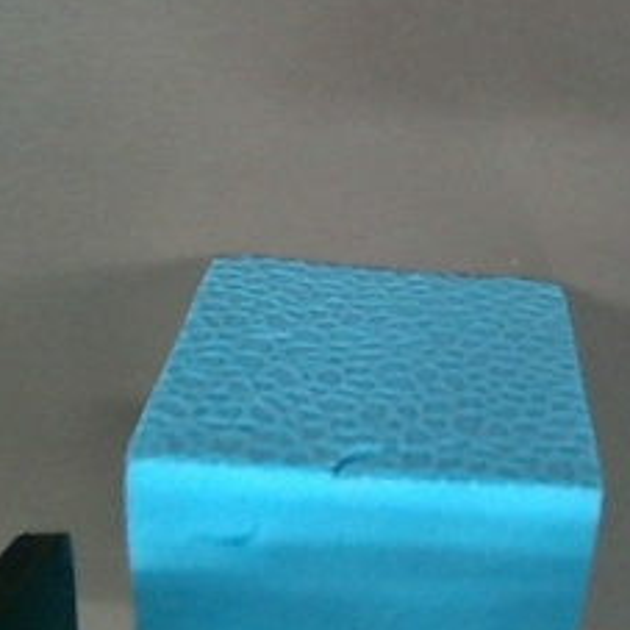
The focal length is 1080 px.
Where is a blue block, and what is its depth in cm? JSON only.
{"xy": [362, 475], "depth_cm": 13.0}
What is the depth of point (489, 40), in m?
0.168
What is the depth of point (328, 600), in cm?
13.4
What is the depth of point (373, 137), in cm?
17.3
